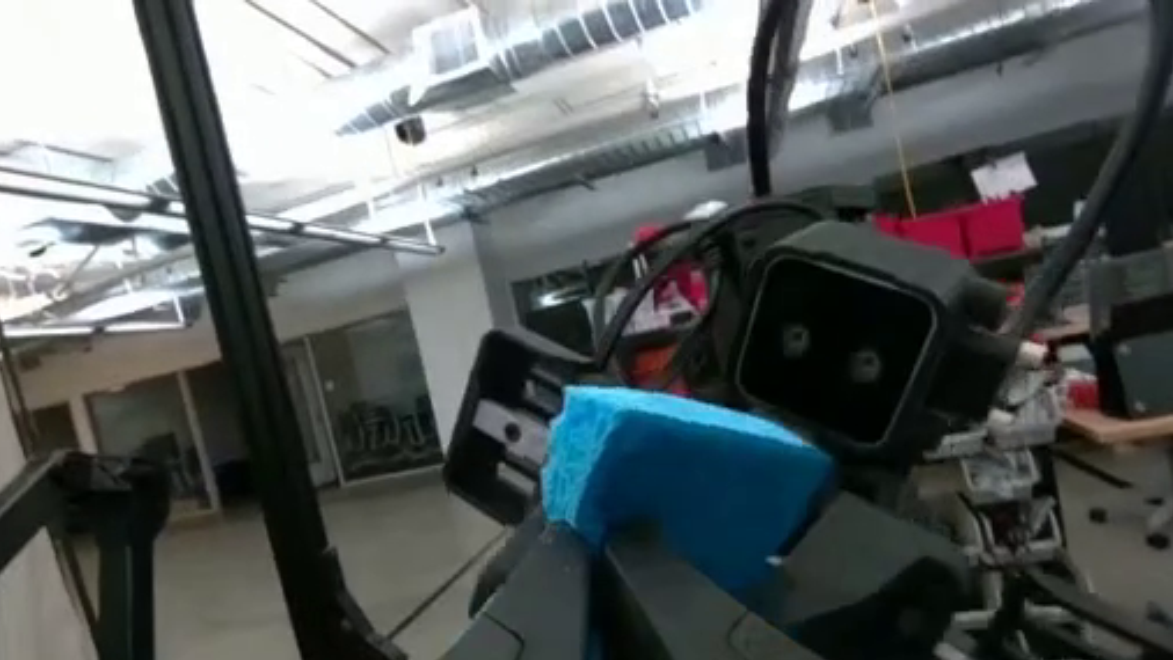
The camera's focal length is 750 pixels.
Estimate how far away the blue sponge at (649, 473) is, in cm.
10.7
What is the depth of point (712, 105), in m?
4.55
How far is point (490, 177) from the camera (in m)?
4.87
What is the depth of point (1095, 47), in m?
4.18
